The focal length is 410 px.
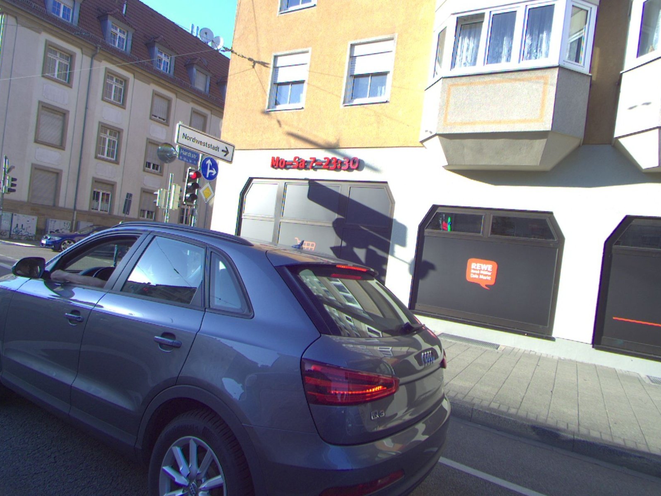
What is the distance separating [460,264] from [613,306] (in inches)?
114

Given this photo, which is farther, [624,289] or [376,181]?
[376,181]

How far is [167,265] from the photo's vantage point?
2.84 metres

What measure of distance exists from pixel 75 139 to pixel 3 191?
5680 mm

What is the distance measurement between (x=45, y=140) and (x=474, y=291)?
25.2m

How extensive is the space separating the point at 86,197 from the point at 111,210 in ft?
5.69

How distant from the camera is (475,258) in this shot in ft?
29.3

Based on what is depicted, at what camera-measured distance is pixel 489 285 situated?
874 cm

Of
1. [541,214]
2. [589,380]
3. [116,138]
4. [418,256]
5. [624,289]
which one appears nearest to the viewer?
[589,380]

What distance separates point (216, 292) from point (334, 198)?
293 inches

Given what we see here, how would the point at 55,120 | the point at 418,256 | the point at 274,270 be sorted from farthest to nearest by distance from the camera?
the point at 55,120
the point at 418,256
the point at 274,270

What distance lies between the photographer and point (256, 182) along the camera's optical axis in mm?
12105

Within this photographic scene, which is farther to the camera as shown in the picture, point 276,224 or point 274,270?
point 276,224

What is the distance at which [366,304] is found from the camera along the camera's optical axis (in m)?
2.68

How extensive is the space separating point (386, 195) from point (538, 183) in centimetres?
331

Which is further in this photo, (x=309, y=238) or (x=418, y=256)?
(x=309, y=238)

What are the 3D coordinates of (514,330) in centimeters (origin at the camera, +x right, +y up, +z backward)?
(380, -163, -842)

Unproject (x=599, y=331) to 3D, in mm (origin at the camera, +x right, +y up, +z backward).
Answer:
(5113, -1532, -7730)

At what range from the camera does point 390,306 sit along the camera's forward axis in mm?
2536

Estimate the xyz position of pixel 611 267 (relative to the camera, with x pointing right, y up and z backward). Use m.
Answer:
(5.31, -0.35, -7.72)

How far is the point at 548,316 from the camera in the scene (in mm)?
8170

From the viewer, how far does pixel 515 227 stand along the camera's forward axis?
29.9 ft

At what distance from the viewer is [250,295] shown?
3.27 meters
